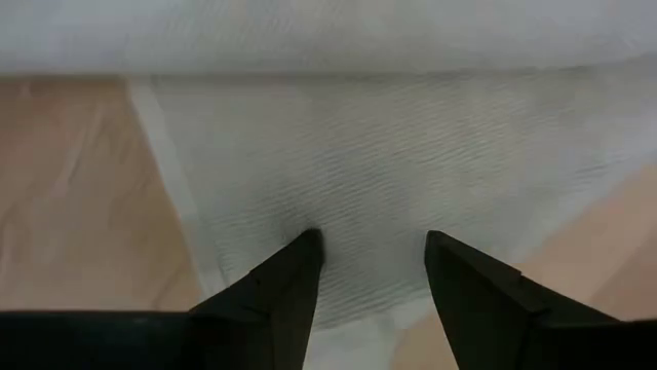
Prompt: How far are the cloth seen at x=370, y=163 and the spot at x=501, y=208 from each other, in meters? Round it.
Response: 0.05 m

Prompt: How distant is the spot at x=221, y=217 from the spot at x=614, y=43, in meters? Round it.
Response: 0.15 m

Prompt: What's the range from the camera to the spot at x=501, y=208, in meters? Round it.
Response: 0.12 m

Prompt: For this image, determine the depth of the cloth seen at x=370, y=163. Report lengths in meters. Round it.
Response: 0.11 m

